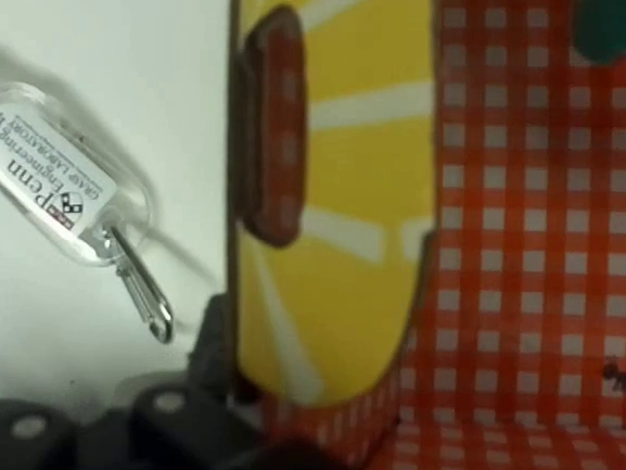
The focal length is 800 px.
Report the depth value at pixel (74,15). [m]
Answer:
around 0.292 m
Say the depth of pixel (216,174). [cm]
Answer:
around 27.5 cm
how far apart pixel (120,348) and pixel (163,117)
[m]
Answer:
around 0.085 m
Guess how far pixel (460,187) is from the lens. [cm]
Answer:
around 24.2 cm
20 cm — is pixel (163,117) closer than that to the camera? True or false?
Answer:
false
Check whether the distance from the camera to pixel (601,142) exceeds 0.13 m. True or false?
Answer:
true
